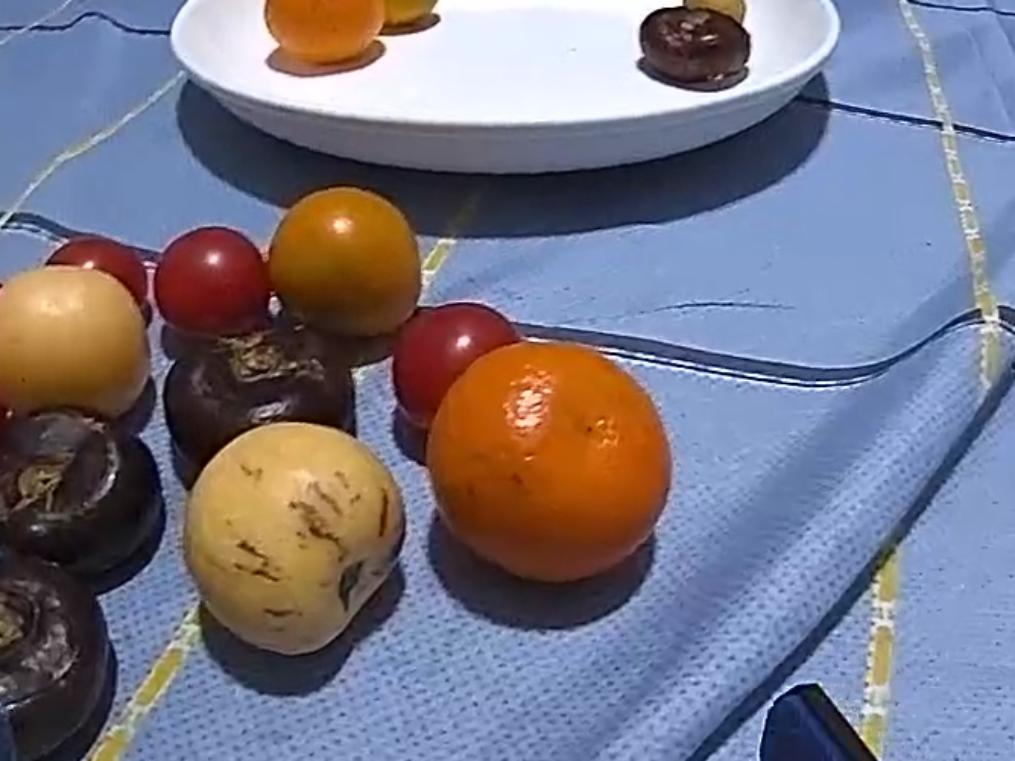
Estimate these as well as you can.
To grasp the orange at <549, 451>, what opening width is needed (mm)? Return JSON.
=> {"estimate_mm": 45}
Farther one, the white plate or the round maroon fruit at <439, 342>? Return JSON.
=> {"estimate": "white plate"}
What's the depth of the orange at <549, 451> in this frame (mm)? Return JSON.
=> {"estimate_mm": 161}
